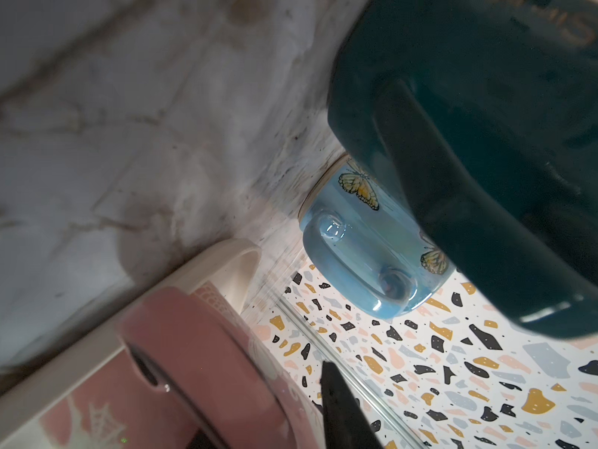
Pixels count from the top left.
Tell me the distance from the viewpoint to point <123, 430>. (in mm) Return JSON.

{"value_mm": 81}

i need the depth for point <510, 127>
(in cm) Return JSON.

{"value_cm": 7.8}

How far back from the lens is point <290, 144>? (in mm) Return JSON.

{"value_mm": 122}

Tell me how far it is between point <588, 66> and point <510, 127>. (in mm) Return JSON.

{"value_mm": 19}

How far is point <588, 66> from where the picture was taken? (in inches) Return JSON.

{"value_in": 2.8}

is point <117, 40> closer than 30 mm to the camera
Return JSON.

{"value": false}

